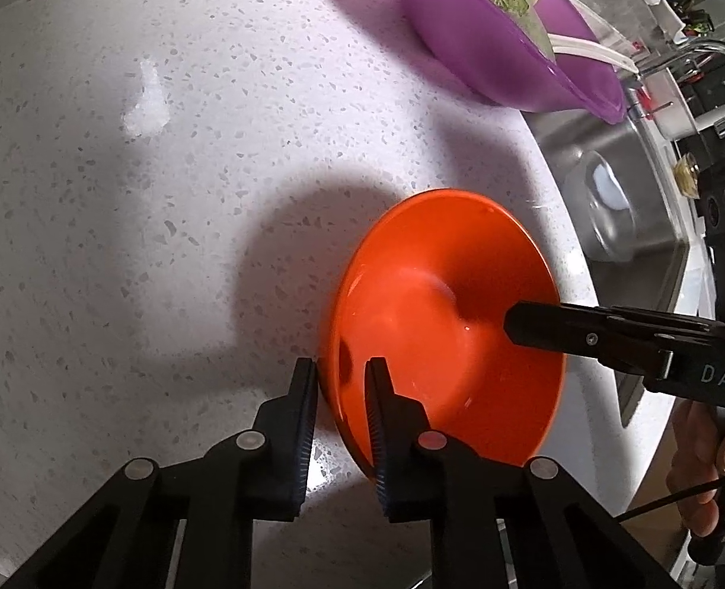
**Question:** So how far away from us is point [315, 332] in this picture in centimetres? Round it. Leave out the unit.
**Answer:** 16

**Question:** Tell me how far it is between the orange bowl at [447, 313] and point [504, 181]. Use centimetres. Round it. Leave out the unit.
**Answer:** 13

**Question:** Distance between point [507, 451] and point [429, 207] please
Use centimetres. Round it. Leave out the unit.
**Answer:** 11

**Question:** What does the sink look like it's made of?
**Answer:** Stainless steel or similar metal

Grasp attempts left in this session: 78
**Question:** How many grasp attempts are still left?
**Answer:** 78 grasp attempts

**Question:** How far is point [154, 35] from point [446, 387] in centimetres? Round it. Leave out the unit.
**Answer:** 25

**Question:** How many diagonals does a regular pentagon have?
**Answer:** A regular pentagon has five diagonals.

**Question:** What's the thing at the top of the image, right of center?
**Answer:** It's a purple bowl-like container with something leafy green inside.

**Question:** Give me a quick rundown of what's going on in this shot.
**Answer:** A black gripper has one jaw inside an orange bowl and another just outside its rim, over a pale speckled countertop. A purple container with something green in it sits near the top, next to a metal sink. A second black tool and part of a person's hand come in from the right.

